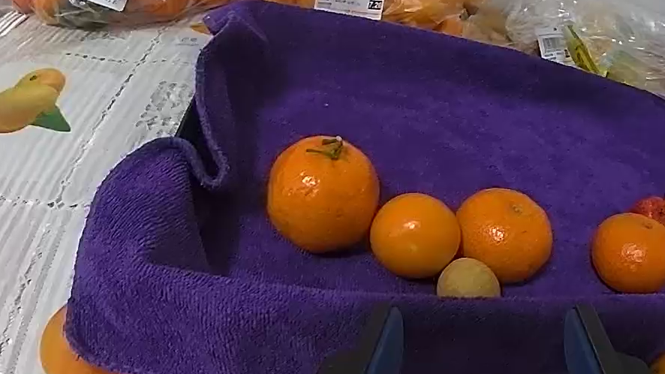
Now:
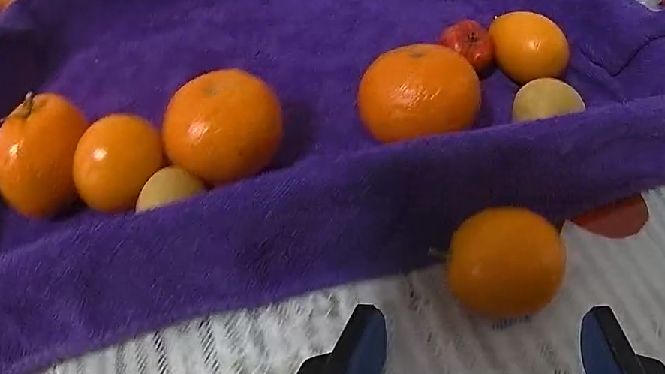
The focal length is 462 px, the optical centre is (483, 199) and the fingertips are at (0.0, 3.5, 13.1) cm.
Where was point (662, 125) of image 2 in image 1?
out of view
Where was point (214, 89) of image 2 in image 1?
[516, 207]
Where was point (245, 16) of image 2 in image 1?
[468, 123]
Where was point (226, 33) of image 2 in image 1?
[454, 133]
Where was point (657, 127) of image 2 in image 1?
out of view
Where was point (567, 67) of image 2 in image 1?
out of view
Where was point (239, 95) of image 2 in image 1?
[536, 220]
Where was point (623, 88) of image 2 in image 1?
out of view
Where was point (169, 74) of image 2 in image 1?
[410, 154]
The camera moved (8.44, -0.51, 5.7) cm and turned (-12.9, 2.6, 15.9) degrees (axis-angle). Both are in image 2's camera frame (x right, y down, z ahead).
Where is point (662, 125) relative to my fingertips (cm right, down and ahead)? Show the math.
Same point in image 1: out of view, so can't triangulate
Estimated depth ≈ 16.1 cm
Right of the camera ≈ 6.6 cm
Down from the camera ≈ -2.8 cm
Offset = (right, down, depth) - fingertips = (6.6, -2.8, 16.1) - (0.0, 3.5, 13.1) = (6.6, -6.3, 3.0) cm
Between the fingers? no
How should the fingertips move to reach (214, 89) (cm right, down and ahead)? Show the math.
Same point in image 1: (516, 207)
Lens distortion: too large to triangulate
Estimated depth ≈ 12.5 cm
Right of the camera ≈ -8.5 cm
Down from the camera ≈ -3.5 cm
Offset = (right, down, depth) - fingertips = (-8.5, -3.5, 12.5) - (0.0, 3.5, 13.1) = (-8.5, -7.0, -0.6) cm
Between the fingers? no
